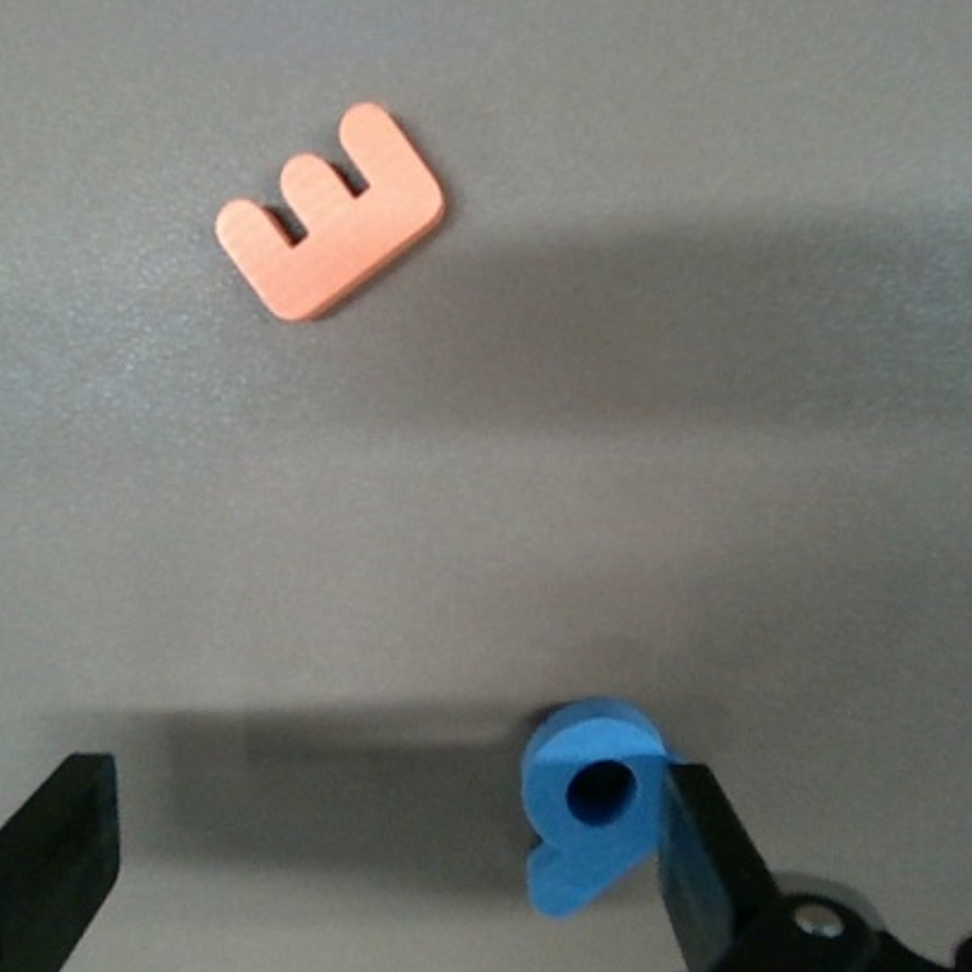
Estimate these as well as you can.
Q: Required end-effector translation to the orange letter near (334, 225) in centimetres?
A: Travel 0.7 cm to the left, 9.9 cm up and 1.7 cm back.
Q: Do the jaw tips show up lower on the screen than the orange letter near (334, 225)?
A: Yes.
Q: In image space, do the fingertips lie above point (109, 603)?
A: No.
